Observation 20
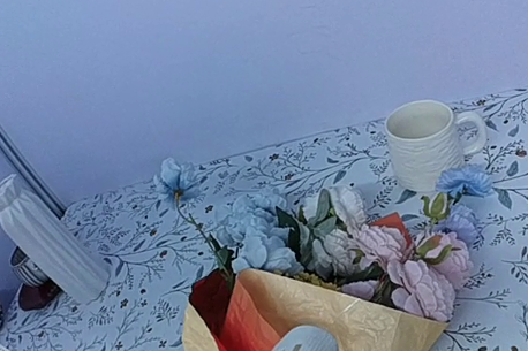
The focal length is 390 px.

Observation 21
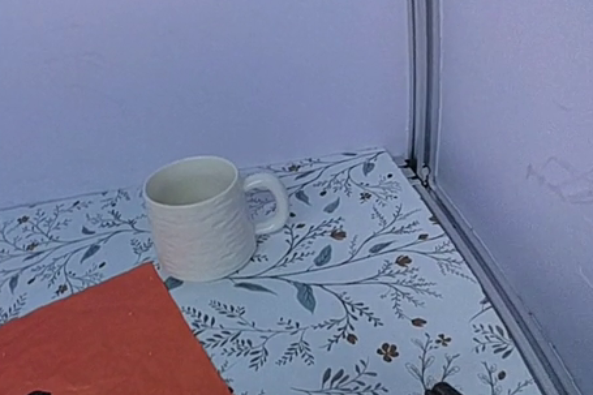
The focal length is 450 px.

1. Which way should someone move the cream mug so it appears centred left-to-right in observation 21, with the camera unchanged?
right
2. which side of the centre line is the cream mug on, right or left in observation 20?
right
